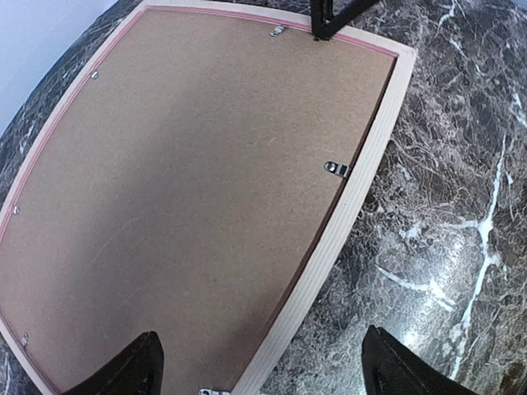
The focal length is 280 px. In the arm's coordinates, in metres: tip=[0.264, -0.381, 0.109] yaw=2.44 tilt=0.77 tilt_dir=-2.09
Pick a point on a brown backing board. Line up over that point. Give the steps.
Brown backing board: pixel (174, 201)
Going straight down, the gripper lands at: (285, 322)
Error right in the image ≈ -0.084 m
Error up in the image ≈ 0.090 m
Image right, in the arm's axes = (cos(yaw), sin(yaw)) = (cos(2.44), sin(2.44)) = (-0.764, 0.645)
Image up, in the arm's axes = (-sin(yaw), cos(yaw)) = (-0.645, -0.764)
Move = error right * image right + error up * image up = -0.084 * (-0.764, 0.645) + 0.090 * (-0.645, -0.764) = (0.006, -0.123) m
Goal = tip + move = (0.264, -0.381) + (0.006, -0.123) = (0.270, -0.504) m
Distance to move = sqrt(0.006^2 + (-0.123)^2) = 0.123 m
Lined up already (within 0.02 m)? 0.123 >= 0.02, so no
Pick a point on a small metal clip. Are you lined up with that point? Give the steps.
Small metal clip: pixel (341, 170)
Going straight down, the gripper lands at: (285, 322)
Error right in the image ≈ 0.045 m
Error up in the image ≈ 0.105 m
Image right, in the arm's axes = (cos(yaw), sin(yaw)) = (cos(2.44), sin(2.44)) = (-0.764, 0.645)
Image up, in the arm's axes = (-sin(yaw), cos(yaw)) = (-0.645, -0.764)
Move = error right * image right + error up * image up = 0.045 * (-0.764, 0.645) + 0.105 * (-0.645, -0.764) = (-0.102, -0.051) m
Goal = tip + move = (0.264, -0.381) + (-0.102, -0.051) = (0.162, -0.432) m
Distance to move = sqrt((-0.102)^2 + (-0.051)^2) = 0.114 m
Lined up (within 0.02 m)? 0.114 >= 0.02, so no
